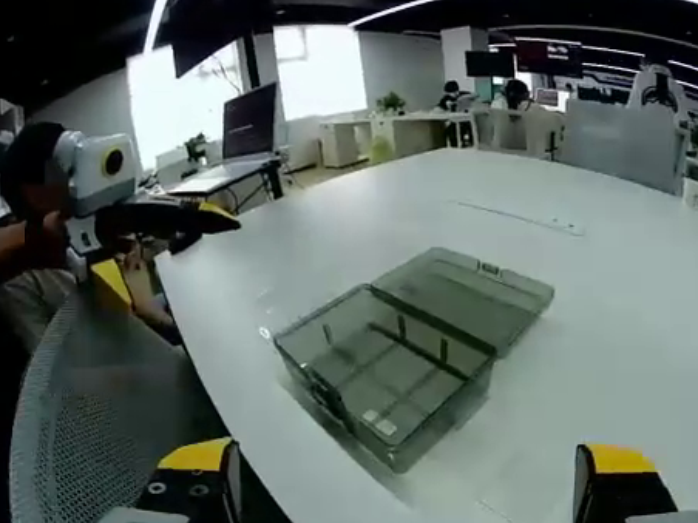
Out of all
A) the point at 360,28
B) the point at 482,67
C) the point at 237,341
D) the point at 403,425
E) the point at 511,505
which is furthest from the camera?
the point at 360,28

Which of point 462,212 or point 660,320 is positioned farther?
point 462,212

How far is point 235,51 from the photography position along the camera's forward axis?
12.796 feet

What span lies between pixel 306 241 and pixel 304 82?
5071 millimetres

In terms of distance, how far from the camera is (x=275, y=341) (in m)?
0.287

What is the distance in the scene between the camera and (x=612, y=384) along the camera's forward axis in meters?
0.208

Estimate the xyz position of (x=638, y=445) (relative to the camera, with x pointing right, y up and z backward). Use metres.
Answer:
(0.224, -0.139, -0.148)

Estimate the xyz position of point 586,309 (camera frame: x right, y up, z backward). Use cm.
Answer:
(27.4, -4.9, -30.6)

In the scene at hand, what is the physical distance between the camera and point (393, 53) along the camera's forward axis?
205.71 inches

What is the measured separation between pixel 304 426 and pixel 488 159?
1093 mm

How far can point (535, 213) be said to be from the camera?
56.9 centimetres

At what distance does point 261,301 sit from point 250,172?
564 millimetres

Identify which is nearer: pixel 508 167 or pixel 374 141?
pixel 508 167

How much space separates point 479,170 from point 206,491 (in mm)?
1009

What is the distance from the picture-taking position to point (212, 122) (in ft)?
13.254

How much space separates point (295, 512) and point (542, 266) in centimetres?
42.2

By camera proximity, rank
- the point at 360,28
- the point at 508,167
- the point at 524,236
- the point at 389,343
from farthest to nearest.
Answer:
the point at 360,28, the point at 508,167, the point at 524,236, the point at 389,343

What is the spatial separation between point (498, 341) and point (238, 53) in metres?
5.166

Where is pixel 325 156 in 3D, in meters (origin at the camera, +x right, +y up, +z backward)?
(-0.412, 1.680, -5.047)

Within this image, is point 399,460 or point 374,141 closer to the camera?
point 399,460

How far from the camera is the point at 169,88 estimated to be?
11.676ft

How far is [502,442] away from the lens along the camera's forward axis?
199 millimetres

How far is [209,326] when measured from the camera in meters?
0.418
